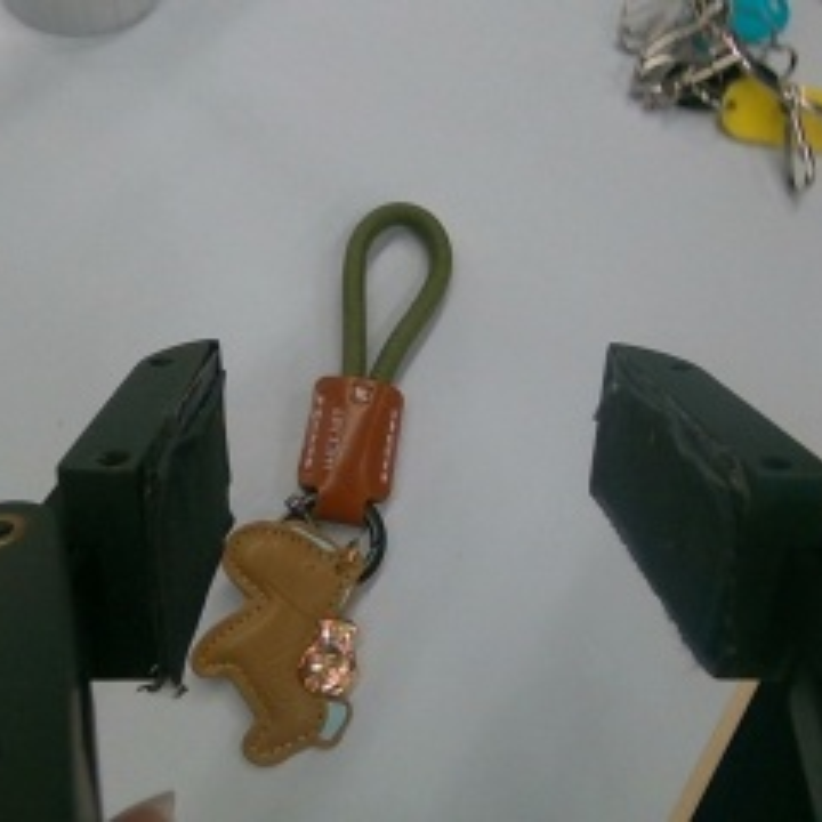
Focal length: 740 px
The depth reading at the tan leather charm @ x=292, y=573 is 0.184 meters.
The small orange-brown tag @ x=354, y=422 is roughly 0.023 meters across.
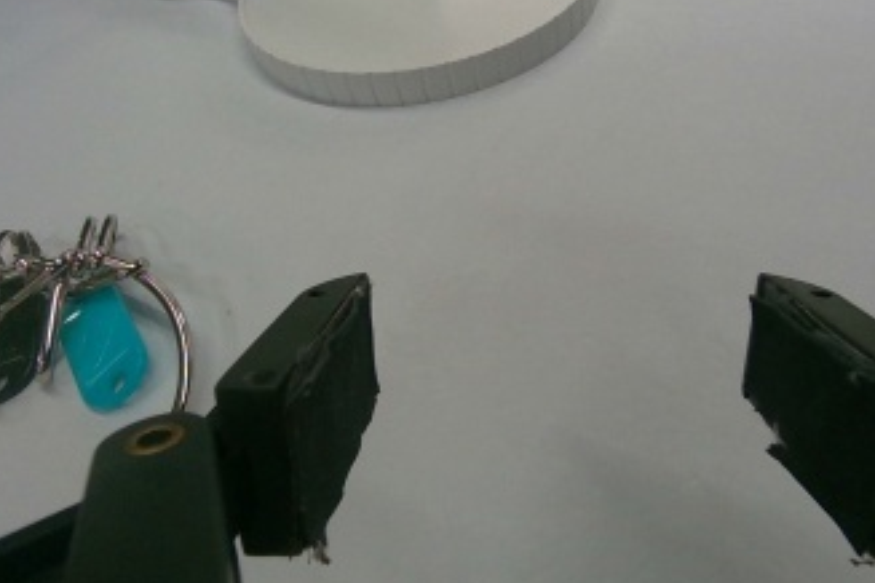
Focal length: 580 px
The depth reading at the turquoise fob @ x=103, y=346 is 0.168 meters.
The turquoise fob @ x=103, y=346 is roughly 0.021 meters across.
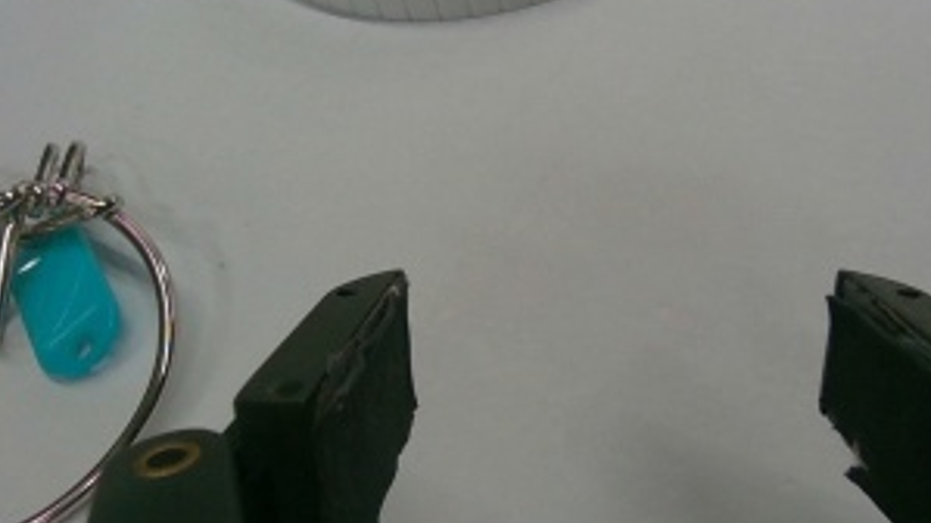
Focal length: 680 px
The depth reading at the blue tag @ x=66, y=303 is 0.158 meters.
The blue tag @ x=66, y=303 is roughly 0.021 meters across.
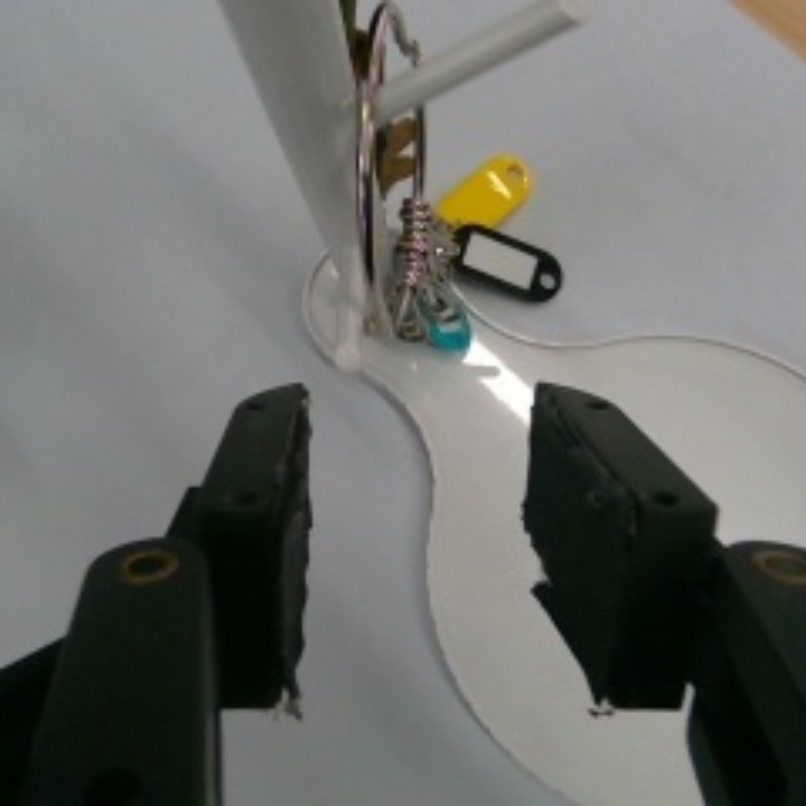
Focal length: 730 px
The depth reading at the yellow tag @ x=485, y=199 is 0.290 meters.
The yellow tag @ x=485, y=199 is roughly 0.021 meters across.
